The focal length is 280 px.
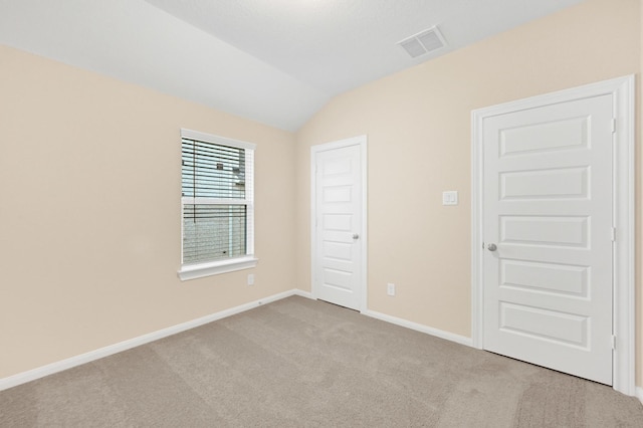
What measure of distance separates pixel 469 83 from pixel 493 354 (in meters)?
2.39

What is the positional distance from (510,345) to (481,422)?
0.95m

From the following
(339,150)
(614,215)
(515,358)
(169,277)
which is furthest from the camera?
(339,150)

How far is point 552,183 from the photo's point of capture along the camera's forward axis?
212 cm

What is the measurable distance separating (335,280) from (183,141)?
95.7 inches

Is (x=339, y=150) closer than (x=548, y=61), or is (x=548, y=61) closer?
(x=548, y=61)

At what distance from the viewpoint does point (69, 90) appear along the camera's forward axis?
222 cm

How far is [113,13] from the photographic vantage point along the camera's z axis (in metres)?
1.97

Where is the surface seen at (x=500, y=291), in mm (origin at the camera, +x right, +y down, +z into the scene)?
(1533, 666, 2367)

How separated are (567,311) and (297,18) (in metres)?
3.03

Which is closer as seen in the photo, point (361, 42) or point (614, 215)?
point (614, 215)

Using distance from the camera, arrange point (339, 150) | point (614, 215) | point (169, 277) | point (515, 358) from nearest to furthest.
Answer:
point (614, 215) → point (515, 358) → point (169, 277) → point (339, 150)

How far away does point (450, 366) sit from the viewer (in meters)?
2.20

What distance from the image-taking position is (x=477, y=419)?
165 cm

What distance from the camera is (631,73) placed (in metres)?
1.85

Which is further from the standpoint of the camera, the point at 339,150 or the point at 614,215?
the point at 339,150

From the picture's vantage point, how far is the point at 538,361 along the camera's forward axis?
7.17ft

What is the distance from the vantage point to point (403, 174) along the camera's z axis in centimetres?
296

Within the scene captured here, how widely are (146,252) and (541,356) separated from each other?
351 centimetres

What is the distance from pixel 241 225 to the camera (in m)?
3.57

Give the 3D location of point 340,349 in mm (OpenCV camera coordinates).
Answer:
(167, 1214, 2488)

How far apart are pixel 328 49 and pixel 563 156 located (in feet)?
6.97

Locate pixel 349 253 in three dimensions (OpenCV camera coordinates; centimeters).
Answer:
(35, 50, 349)
